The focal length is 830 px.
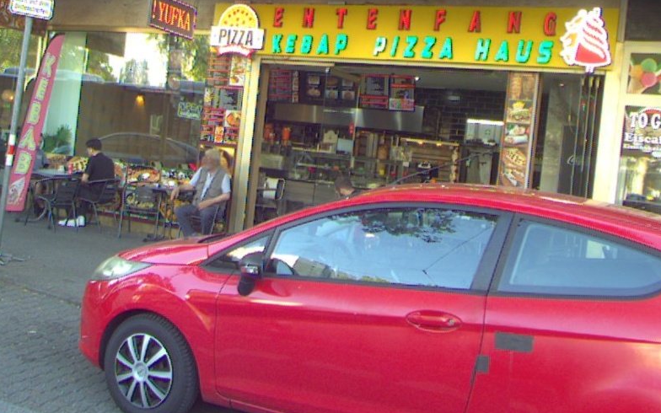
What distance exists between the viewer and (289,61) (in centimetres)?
1065

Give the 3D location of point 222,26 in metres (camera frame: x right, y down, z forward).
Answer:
(-1.46, -2.31, 10.90)

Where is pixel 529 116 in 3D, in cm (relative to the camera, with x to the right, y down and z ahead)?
(220, -99, 965)

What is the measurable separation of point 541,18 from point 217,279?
628 centimetres

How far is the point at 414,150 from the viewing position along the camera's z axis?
1593 cm

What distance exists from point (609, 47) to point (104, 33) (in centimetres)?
694

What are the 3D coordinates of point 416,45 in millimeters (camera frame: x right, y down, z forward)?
(980, -1838, 9902)

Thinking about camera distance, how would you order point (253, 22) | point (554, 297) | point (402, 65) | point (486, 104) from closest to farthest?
point (554, 297) → point (402, 65) → point (253, 22) → point (486, 104)

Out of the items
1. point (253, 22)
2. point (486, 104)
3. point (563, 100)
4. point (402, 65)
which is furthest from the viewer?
point (486, 104)

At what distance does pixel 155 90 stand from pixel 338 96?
3.46 metres

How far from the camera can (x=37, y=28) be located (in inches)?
474

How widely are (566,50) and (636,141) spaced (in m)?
1.17

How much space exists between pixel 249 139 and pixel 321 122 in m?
5.19

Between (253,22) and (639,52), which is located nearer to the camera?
(639,52)

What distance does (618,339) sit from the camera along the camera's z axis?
3.72 m

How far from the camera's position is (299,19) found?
34.6ft

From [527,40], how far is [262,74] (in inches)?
133

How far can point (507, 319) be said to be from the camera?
384 cm

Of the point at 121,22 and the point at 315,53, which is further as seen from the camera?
the point at 121,22

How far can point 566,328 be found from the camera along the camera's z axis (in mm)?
3749

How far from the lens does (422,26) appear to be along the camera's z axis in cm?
991

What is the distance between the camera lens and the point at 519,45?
946cm
